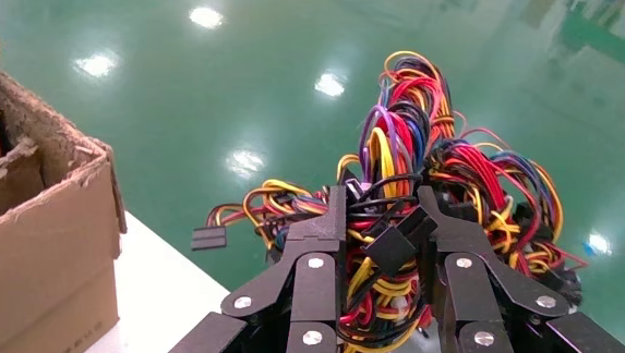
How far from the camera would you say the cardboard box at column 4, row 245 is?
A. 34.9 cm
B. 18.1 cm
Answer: A
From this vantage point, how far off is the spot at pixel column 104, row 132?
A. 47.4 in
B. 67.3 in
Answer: B
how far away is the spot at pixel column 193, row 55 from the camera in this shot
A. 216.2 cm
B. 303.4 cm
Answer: A
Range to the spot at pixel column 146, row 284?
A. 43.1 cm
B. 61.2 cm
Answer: B
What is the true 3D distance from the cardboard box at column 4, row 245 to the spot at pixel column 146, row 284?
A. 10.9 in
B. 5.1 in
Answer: A
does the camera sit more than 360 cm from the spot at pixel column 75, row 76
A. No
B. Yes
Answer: A
